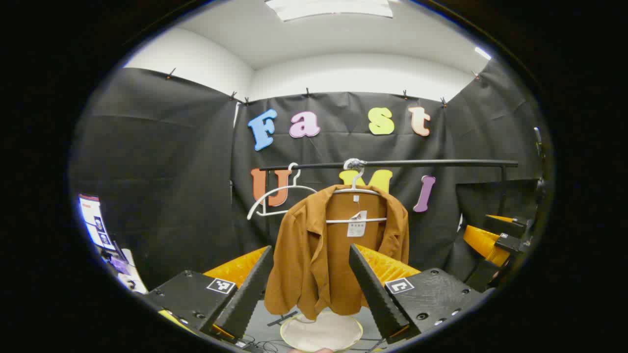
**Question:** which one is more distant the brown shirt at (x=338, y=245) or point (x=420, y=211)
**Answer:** point (x=420, y=211)

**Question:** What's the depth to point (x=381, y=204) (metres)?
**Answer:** about 0.419 m

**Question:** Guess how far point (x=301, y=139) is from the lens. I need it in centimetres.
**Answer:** about 103.1 cm

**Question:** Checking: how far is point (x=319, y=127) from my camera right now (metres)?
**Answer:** about 1.005 m

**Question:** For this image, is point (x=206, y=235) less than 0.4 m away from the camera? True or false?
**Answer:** false

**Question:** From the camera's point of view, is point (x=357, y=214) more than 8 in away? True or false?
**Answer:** true

